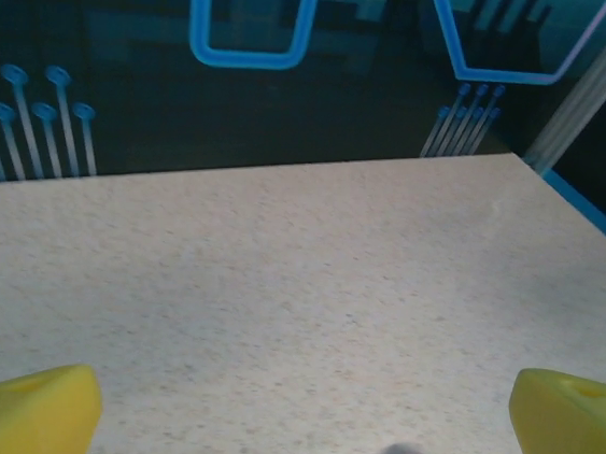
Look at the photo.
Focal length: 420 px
**Tell me the distance from the camera to the surface at (193,38). Report lengths in inches. Reply in plain English.**
About 17.2 inches from the camera.

**How far is the surface at (278,286) away from the surface at (51,117)? Report lengths in inches. Reply in plain English.**
It comes to 11.7 inches.

**From the camera's viewpoint, is the surface at (16,28) closer in than the surface at (51,117)? Yes or no?**
yes

**Is the surface at (604,45) or is the surface at (464,302) the farther one from the camera? Reply in plain English.**
The surface at (604,45) sits farther back.

**Find the distance between the surface at (278,286) and the camera. Report lengths in inches. Reply in plain English.**
Roughly 17.6 inches from the viewpoint.

